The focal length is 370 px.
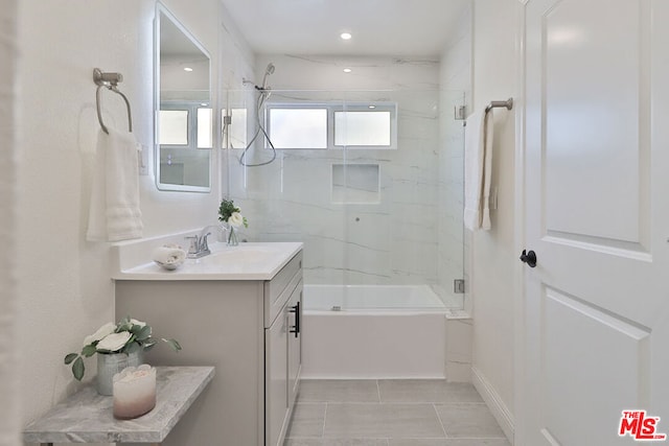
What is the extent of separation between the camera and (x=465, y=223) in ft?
7.57

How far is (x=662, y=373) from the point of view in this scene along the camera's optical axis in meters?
0.98

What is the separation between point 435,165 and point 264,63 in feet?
6.12

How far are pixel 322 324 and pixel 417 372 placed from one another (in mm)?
722

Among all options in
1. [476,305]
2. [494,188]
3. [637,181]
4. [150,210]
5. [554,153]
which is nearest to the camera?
[637,181]

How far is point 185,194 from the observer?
6.64 feet

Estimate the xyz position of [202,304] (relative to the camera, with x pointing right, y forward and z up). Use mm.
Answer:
(-493, 1392, -304)

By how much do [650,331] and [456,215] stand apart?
1952mm

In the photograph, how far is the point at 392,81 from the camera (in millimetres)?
3594

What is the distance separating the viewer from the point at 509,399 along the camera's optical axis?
75.3 inches

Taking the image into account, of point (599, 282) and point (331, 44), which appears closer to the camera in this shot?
point (599, 282)

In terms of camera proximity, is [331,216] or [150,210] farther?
[331,216]

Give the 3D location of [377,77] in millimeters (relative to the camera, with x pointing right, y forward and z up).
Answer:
(418, 3596, 1398)

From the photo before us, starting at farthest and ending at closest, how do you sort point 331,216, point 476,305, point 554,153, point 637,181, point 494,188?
1. point 331,216
2. point 476,305
3. point 494,188
4. point 554,153
5. point 637,181

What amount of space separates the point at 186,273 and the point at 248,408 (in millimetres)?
556

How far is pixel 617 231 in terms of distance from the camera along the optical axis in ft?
3.67

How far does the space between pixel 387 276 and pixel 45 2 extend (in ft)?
8.90

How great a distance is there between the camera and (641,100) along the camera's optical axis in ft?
3.37

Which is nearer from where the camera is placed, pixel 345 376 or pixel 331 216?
pixel 345 376

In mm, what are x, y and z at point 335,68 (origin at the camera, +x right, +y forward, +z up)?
(5, 3588, 1486)

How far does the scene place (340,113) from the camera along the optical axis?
3.28 m

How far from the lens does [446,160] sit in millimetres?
3098

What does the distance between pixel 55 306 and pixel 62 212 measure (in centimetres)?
29
